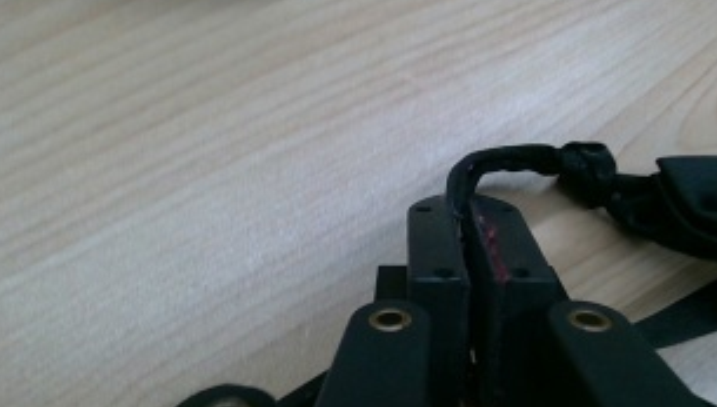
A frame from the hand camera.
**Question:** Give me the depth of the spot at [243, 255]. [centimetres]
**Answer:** 12.0 cm

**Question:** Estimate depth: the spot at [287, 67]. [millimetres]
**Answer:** 141 mm

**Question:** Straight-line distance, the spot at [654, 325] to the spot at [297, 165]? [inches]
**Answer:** 3.4 in

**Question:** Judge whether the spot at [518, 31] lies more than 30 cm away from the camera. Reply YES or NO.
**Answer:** NO

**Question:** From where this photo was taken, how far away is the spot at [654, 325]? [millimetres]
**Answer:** 91 mm

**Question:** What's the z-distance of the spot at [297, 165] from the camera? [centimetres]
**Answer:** 12.9 cm

